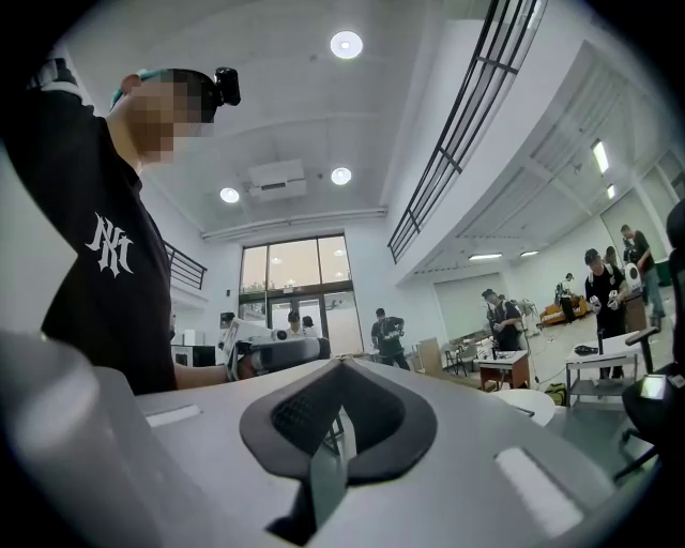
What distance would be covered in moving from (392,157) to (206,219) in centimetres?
614.5

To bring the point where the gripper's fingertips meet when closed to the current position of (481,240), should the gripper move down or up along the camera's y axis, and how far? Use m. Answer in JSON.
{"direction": "up", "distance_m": 0.853}

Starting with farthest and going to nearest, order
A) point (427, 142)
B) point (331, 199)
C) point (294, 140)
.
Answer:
1. point (331, 199)
2. point (294, 140)
3. point (427, 142)

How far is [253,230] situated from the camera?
4734mm

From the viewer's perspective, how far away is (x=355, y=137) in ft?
10.74

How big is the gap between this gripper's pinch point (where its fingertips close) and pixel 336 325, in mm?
4393

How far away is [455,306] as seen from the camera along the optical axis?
4.37 m

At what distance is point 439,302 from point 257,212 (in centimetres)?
645.3

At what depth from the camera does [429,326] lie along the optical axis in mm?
4120

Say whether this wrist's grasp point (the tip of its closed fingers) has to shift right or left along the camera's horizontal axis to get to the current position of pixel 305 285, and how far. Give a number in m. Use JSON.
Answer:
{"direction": "left", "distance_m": 1.052}

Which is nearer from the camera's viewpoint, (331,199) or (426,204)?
(426,204)

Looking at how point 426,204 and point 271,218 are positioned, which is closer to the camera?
point 426,204

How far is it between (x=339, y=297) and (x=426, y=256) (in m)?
2.60

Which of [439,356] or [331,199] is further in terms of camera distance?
[331,199]

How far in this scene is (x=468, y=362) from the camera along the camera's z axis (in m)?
3.01

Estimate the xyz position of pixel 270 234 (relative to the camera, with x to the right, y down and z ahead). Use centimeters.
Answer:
(-228.3, -134.4, 480.9)

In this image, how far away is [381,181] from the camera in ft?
14.83

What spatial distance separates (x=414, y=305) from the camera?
14.169 ft

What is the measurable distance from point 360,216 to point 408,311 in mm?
3209

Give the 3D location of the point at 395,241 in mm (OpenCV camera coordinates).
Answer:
(1507, -1006, 4360)

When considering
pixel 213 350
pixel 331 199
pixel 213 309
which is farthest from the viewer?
pixel 331 199

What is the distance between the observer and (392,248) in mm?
4670

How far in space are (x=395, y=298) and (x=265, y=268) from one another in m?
4.02

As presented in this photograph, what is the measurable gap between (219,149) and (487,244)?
704.4cm

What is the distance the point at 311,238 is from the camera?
5163mm

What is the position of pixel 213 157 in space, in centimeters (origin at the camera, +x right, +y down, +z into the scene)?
(-340.1, -316.3, 300.6)

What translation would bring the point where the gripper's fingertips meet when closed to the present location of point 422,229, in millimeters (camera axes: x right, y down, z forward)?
(1497, -936, 2646)
